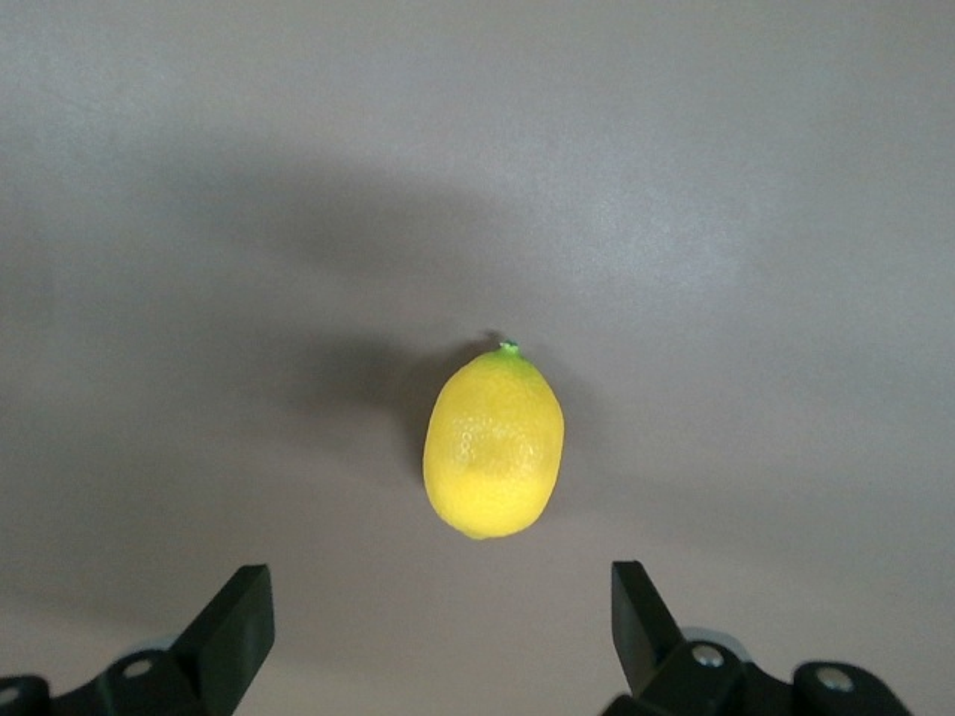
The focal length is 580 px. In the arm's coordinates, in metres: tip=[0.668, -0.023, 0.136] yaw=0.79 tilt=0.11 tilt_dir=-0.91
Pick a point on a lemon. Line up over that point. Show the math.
Lemon: at (496, 428)
Where the gripper would land: (456, 458)
Offset right in the picture ~ 0.017 m
Offset up in the picture ~ 0.013 m
Picture right, in the arm's axes = (cos(yaw), sin(yaw)) = (cos(0.79), sin(0.79)) = (0.704, 0.710)
Picture up, in the arm's axes = (-sin(yaw), cos(yaw)) = (-0.710, 0.704)
Move = offset right * picture right + offset up * picture up = 0.017 * (0.704, 0.710) + 0.013 * (-0.710, 0.704) = (0.003, 0.021) m
New position = tip + move = (0.668, -0.023) + (0.003, 0.021) = (0.671, -0.002) m
Distance to move = sqrt(0.003**2 + 0.021**2) = 0.021 m
Lined up before moving (within 0.02 m)? 0.021 >= 0.02, so no
